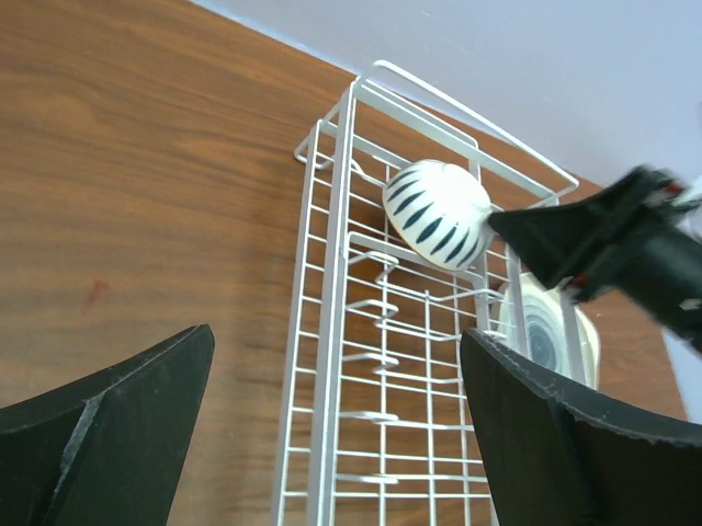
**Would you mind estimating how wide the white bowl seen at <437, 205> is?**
I'd estimate 98 mm.

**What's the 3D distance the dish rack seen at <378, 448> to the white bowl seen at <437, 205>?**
209 mm or so.

